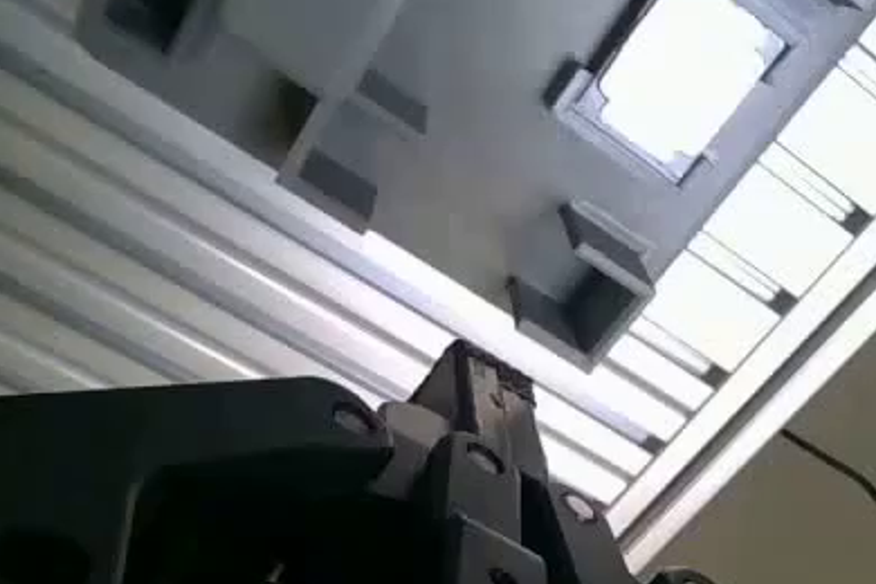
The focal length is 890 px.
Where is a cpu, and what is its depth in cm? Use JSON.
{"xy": [683, 59], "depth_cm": 28.3}
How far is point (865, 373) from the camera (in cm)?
131.9
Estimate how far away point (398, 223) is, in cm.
32.7
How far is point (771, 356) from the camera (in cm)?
36.4
